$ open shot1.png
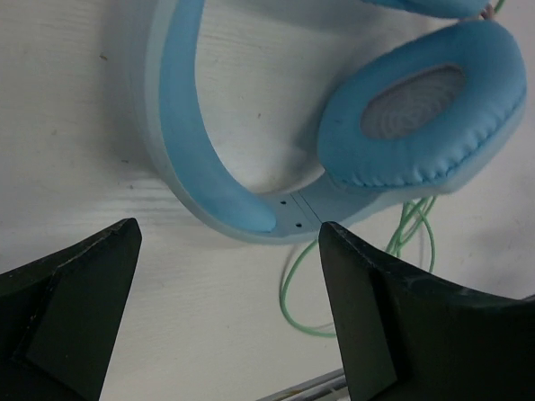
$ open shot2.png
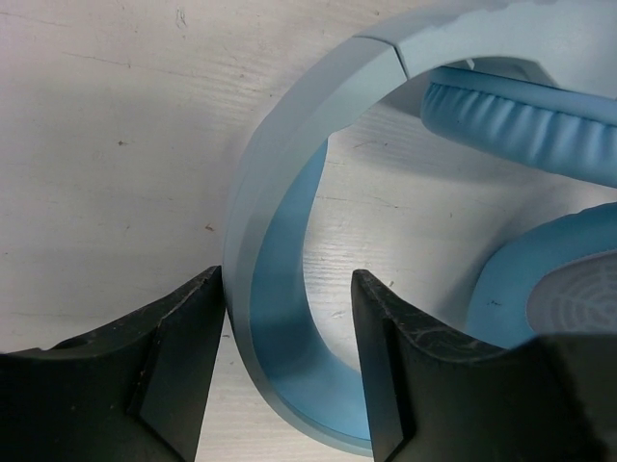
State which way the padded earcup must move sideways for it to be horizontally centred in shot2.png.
left
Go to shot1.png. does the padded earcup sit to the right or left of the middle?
right
